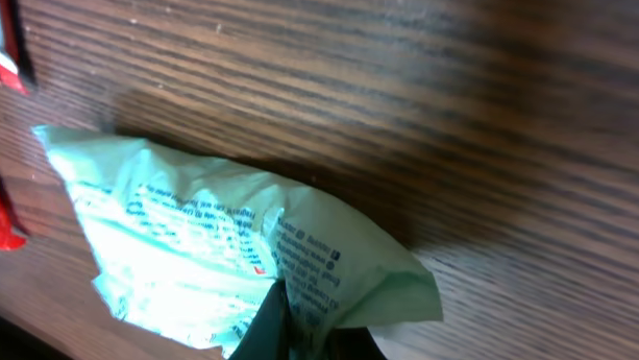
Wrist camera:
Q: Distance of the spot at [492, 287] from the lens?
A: 3.5 inches
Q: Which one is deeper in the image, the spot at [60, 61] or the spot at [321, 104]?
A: the spot at [60, 61]
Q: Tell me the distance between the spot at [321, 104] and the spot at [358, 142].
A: 0.5 inches
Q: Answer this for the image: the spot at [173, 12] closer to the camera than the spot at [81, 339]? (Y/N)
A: Y
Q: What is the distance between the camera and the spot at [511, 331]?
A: 3.7 inches
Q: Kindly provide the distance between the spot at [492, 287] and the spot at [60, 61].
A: 5.9 inches
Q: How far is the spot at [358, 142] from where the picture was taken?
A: 3.3 inches
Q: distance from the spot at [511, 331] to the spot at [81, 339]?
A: 11.0 inches
